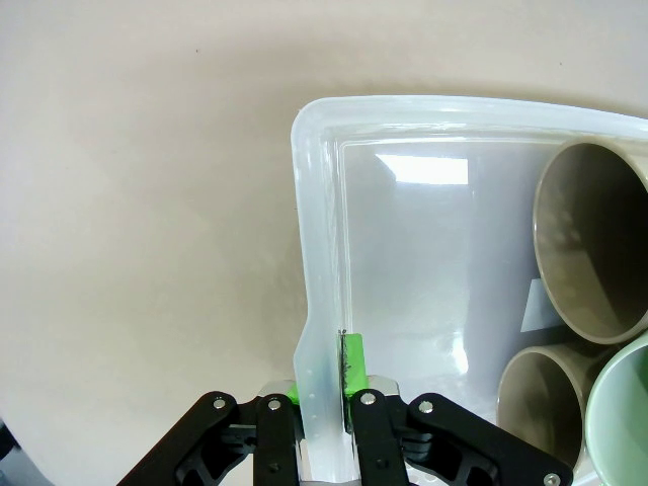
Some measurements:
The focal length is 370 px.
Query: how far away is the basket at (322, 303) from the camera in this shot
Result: 4.7 inches
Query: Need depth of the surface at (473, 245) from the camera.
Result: 6.5 inches
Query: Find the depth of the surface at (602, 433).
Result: 4.1 inches
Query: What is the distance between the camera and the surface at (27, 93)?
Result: 5.9 inches
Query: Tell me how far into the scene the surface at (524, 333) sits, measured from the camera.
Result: 7.1 inches
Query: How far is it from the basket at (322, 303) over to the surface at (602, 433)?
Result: 5.1 inches
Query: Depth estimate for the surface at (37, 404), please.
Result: 9.5 inches
